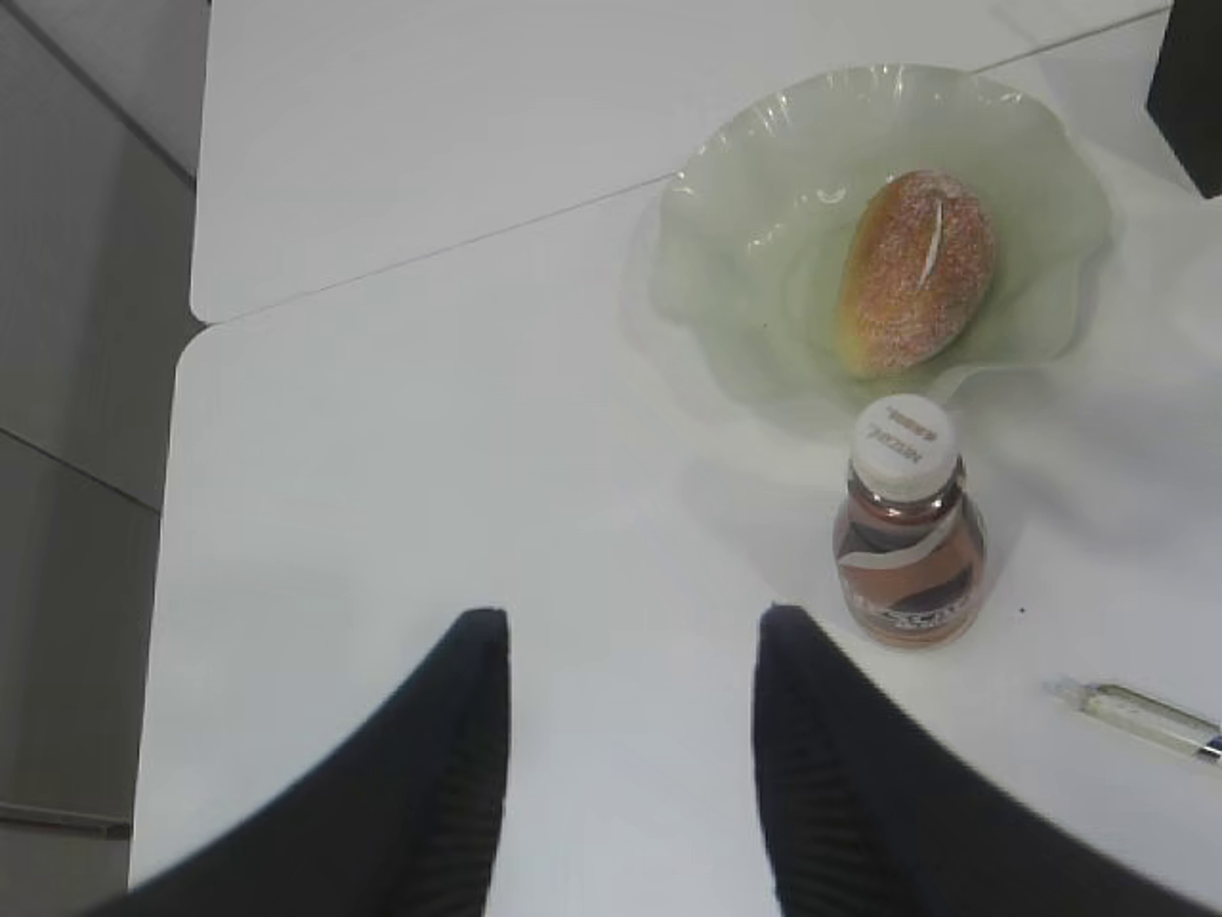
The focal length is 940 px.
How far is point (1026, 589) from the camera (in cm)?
42.0
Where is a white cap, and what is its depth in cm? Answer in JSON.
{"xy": [905, 449], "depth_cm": 29.0}
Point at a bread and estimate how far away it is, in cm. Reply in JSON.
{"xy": [919, 268], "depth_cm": 43.9}
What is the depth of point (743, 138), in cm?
52.1
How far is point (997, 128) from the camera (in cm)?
49.0
